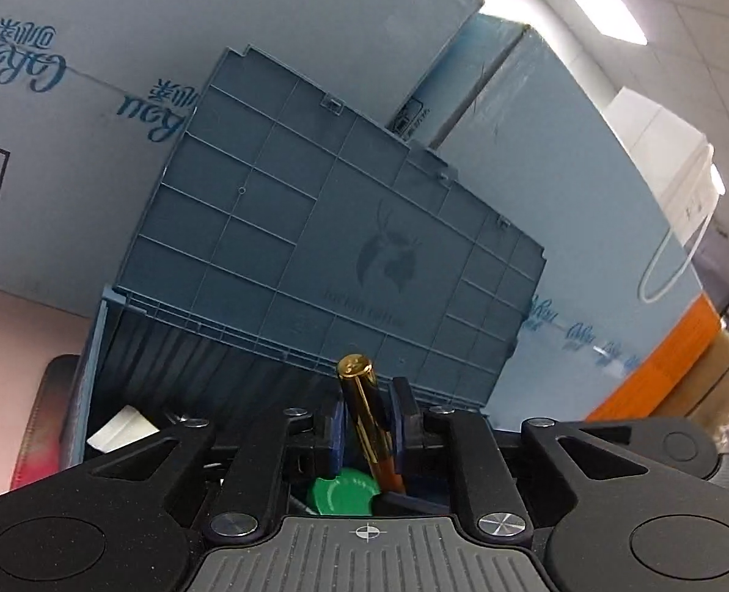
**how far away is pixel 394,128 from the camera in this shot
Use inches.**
The camera is 9.3 in from pixel 394,128.

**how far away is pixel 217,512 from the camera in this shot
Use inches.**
The camera is 2.6 in from pixel 217,512.

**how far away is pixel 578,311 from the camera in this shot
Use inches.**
The camera is 14.2 in from pixel 578,311.

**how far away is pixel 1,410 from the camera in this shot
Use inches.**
The camera is 6.3 in from pixel 1,410.

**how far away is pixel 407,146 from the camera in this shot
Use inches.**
The camera is 7.3 in from pixel 407,146.

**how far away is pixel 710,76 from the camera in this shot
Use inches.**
The camera is 91.2 in from pixel 710,76.

